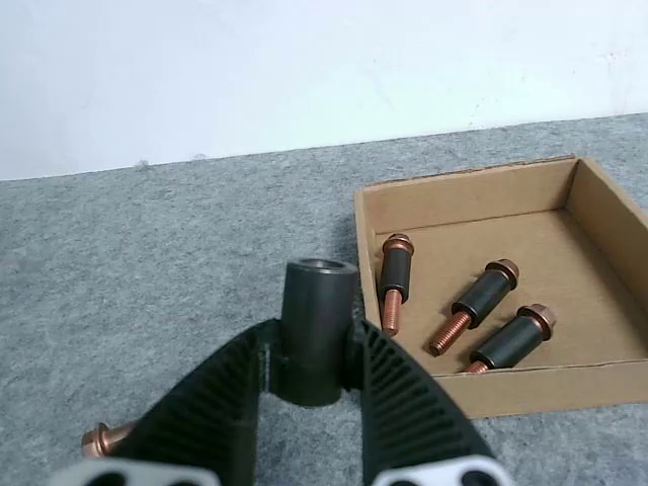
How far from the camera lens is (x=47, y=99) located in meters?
0.439

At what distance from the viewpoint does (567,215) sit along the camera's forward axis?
0.311 m

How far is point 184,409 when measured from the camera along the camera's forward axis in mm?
87

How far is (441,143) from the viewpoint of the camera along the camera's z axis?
1.386ft

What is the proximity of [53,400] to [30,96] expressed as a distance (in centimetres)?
32.2

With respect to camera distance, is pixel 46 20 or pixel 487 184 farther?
pixel 46 20

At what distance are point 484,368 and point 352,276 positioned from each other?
0.127m

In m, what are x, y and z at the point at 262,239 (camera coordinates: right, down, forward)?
(-0.055, -0.003, 0.346)

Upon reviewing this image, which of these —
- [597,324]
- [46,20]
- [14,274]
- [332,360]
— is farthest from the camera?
[46,20]

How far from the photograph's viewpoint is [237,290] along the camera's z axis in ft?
0.998

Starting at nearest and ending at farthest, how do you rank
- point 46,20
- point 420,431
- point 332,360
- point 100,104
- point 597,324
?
point 420,431
point 332,360
point 597,324
point 46,20
point 100,104

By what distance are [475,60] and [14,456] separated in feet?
1.396

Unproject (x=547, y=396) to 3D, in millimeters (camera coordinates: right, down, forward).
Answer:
(92, 67, 200)

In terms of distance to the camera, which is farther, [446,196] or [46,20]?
[46,20]

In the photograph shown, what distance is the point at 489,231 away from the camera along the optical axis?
0.312 metres

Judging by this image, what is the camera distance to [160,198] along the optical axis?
0.418m

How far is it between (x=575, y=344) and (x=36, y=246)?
404 millimetres

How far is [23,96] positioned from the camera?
43.8 centimetres

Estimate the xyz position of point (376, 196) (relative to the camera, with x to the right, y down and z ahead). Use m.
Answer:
(0.028, -0.031, 0.307)

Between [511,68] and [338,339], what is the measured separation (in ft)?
1.199

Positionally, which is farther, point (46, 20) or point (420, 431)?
point (46, 20)

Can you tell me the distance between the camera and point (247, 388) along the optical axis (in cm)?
9.8

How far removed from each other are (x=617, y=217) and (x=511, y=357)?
111 mm
